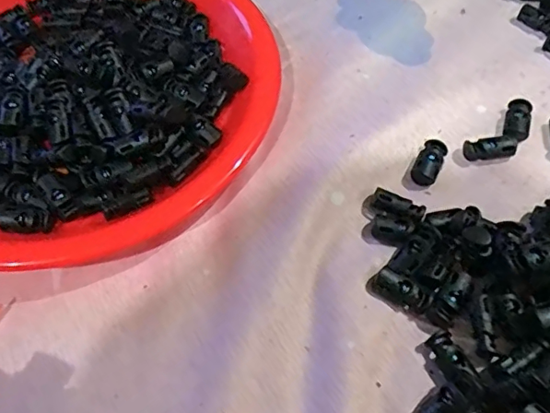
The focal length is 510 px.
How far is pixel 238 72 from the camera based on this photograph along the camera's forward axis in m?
0.322

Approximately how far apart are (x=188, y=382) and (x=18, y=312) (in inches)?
3.68

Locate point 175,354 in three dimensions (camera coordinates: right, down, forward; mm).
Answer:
(-46, 68, 239)

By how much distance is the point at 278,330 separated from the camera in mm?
243

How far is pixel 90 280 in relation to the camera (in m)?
0.259

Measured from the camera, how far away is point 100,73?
293 mm

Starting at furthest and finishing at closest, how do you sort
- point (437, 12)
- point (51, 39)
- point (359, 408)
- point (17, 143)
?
point (437, 12) → point (51, 39) → point (17, 143) → point (359, 408)

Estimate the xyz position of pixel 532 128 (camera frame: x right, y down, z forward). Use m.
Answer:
(0.151, -0.046, 0.310)

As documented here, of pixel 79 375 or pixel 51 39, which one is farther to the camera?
pixel 51 39

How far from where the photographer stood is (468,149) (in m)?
0.299

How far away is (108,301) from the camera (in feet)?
0.832

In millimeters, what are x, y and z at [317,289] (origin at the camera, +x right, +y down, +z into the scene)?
(20, 40, 253)

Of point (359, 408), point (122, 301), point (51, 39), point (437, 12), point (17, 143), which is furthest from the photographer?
point (437, 12)

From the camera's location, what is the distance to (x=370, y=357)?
0.778 ft

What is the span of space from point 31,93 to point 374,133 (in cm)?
20.1

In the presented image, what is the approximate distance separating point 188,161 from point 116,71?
7.1 centimetres

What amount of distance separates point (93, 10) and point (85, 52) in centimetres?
6.2

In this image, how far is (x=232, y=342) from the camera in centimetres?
23.9

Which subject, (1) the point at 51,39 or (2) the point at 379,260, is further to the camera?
(1) the point at 51,39

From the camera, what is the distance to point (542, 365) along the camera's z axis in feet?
0.751

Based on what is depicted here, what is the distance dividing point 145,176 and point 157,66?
78mm

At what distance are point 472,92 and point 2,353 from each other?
301 millimetres

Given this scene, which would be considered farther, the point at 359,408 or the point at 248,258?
the point at 248,258
